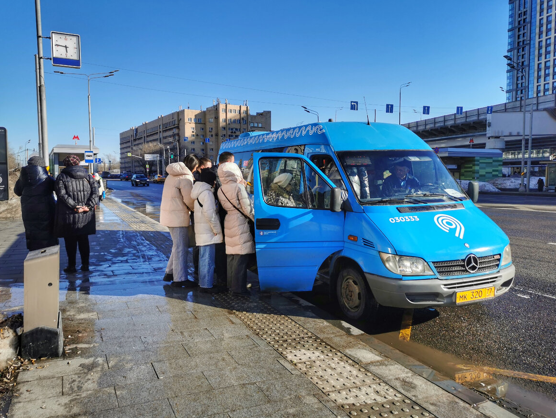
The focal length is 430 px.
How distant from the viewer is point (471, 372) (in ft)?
12.6

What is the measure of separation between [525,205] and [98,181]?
820 inches

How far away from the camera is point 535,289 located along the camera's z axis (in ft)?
20.5

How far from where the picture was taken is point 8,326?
388 cm

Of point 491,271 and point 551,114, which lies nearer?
point 491,271

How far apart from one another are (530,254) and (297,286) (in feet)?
19.6

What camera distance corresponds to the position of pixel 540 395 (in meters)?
3.46

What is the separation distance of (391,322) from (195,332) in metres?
2.32

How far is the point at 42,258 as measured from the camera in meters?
3.70

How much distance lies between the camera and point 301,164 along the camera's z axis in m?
5.48

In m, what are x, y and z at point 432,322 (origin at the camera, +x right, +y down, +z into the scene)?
(1.86, 1.36, 5.15)

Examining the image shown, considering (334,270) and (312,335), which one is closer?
(312,335)

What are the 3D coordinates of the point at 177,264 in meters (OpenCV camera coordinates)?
(-1.48, 0.82, 6.32)

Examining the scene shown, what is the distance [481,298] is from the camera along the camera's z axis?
4.48 meters

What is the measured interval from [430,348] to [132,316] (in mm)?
3272

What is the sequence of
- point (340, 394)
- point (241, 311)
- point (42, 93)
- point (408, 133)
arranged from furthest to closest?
1. point (42, 93)
2. point (408, 133)
3. point (241, 311)
4. point (340, 394)

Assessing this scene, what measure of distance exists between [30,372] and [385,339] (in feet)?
11.1

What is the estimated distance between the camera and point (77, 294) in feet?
19.1

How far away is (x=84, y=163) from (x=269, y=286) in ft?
101

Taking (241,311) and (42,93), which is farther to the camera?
(42,93)

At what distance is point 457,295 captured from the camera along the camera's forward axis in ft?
14.2

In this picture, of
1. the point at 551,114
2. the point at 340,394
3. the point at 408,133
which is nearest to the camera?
the point at 340,394

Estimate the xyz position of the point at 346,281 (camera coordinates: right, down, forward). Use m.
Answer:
(0.81, 0.85, 5.01)
